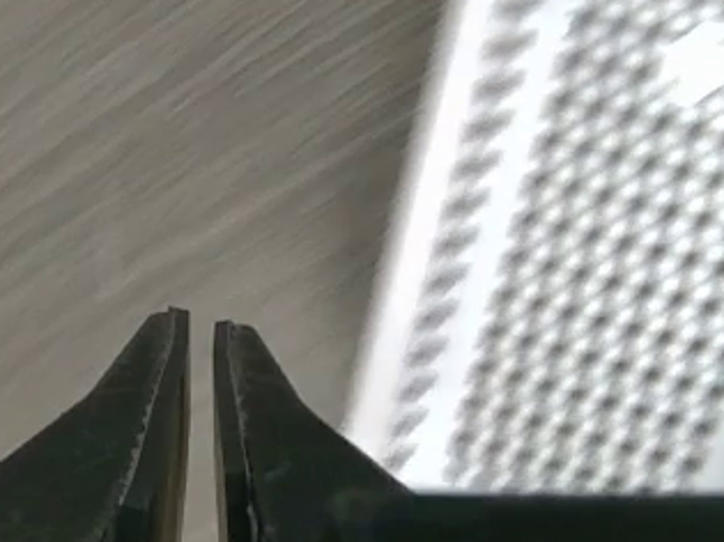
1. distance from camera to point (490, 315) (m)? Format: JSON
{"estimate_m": 0.252}
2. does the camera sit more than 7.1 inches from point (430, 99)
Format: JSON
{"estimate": true}
